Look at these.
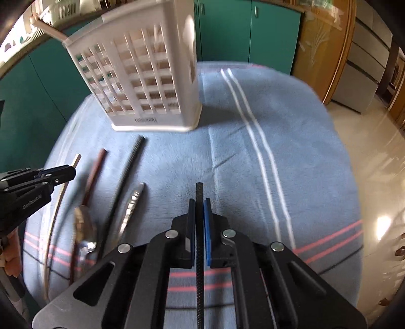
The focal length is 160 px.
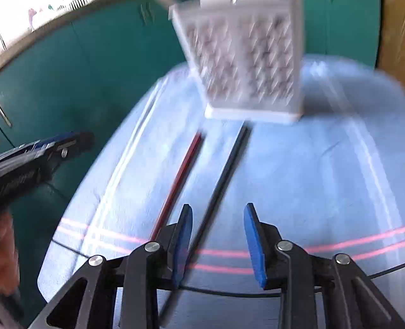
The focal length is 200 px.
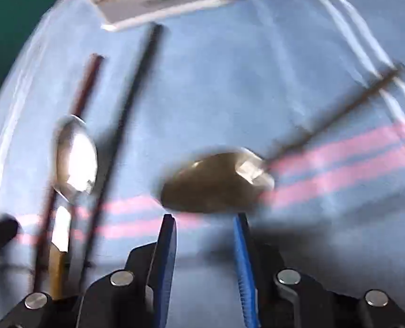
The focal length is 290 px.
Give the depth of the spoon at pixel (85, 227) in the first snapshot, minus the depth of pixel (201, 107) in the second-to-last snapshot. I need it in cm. -17.9
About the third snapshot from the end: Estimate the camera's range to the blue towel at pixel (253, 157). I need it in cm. 17.0
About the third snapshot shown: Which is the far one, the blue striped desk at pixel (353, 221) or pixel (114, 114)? pixel (114, 114)
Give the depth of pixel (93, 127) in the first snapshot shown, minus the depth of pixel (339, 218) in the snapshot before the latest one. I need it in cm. 8.1
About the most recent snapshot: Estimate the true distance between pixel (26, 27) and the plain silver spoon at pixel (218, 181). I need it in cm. 81.8
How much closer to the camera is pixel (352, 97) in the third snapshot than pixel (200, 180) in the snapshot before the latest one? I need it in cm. 5.7
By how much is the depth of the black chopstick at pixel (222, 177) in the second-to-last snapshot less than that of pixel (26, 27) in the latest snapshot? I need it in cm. 44.9
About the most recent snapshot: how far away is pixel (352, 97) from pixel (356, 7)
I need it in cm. 9.6
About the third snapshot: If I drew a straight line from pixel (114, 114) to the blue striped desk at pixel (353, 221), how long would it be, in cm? 17.7
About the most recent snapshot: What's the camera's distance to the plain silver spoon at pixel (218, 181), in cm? 15.9
